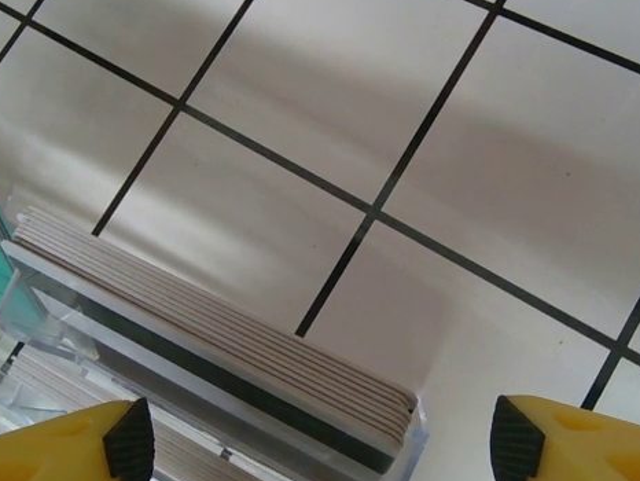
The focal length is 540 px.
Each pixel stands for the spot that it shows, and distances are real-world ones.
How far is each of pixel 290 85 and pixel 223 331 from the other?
15.8 cm

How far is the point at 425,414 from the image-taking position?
0.198 m

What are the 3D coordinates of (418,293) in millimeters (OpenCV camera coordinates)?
(37, 20, 207)

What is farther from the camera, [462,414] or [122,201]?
[122,201]

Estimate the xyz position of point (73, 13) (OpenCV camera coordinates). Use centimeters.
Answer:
(-12.1, -11.2, 25.9)

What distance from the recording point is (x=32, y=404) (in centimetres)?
22.2

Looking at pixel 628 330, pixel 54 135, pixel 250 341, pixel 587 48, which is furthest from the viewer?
pixel 54 135

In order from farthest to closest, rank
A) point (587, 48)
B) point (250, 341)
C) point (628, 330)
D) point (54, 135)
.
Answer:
point (54, 135) → point (587, 48) → point (628, 330) → point (250, 341)

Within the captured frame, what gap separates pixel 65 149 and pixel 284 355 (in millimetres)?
196

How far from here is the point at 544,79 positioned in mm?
216

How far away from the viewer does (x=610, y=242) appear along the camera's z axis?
7.87 inches

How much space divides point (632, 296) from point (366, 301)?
0.095m

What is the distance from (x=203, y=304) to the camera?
0.330 feet

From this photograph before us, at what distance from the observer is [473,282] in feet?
0.671

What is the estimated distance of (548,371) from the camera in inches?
7.66

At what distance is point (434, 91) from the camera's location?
222 mm

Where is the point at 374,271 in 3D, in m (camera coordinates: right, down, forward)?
(0.021, 0.012, 0.211)

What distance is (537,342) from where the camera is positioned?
0.646 feet

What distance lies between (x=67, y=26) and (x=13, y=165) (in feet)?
0.240

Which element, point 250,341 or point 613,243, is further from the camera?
point 613,243

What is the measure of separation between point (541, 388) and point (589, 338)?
0.081 feet

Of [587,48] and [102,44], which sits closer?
[587,48]

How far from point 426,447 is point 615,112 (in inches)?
5.72
